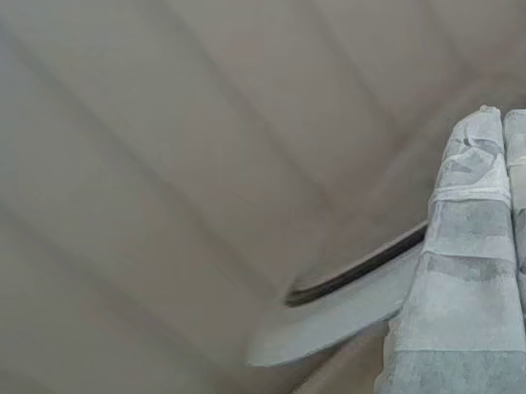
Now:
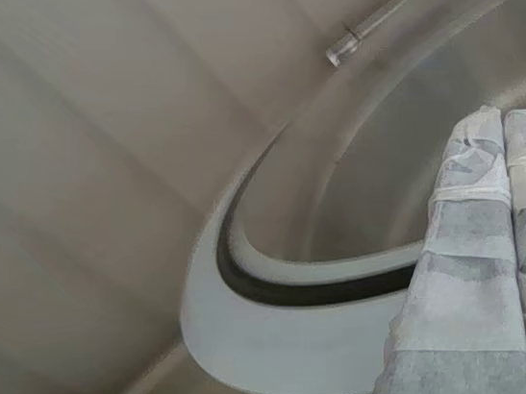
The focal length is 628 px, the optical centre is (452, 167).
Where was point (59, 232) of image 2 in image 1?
[159, 310]
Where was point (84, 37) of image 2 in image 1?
[196, 138]
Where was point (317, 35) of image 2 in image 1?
[395, 129]
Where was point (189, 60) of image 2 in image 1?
[283, 154]
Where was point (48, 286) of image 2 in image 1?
[145, 359]
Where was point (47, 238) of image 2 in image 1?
[149, 316]
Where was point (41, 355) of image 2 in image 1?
out of view
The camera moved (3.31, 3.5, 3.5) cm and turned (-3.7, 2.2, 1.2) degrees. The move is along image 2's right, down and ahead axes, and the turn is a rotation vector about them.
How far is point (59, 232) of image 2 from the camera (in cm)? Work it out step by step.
Same point in image 1: (159, 310)
Lens distortion: too large to triangulate
Depth ≈ 40.0 cm
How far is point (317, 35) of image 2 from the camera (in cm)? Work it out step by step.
Same point in image 1: (395, 129)
Lens distortion: small
Corrected for the turn = (395, 129) rotated by (3.7, -2.2, -1.2) degrees = (369, 89)
Parallax in y = 89 − 35 = 54 px
Pixels from centre = 89 − 167 = -78 px
Depth = (focal length × move down − pixels from centre × move ahead) / parallax = (628 × 3.5 − (-78) × 3.5) / 54 = (2198 − (-273)) / 54 = 2471 / 54 = 45.8 cm
